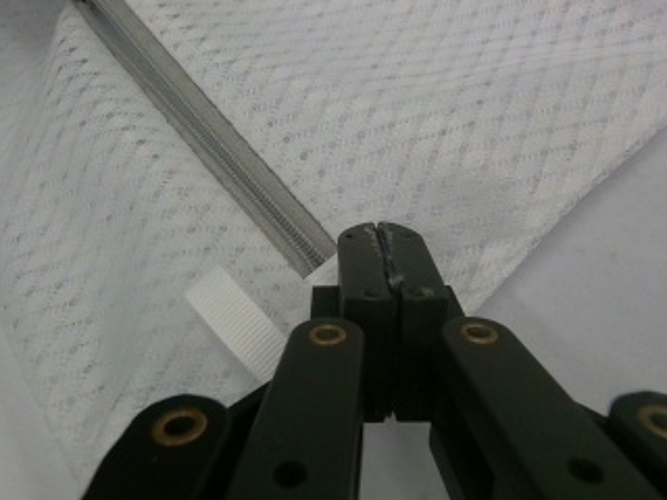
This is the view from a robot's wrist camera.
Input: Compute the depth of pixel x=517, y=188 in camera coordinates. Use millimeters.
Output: 118mm.
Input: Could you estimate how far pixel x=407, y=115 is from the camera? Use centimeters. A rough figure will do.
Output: 13cm.
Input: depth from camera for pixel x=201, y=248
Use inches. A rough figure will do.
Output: 5in.
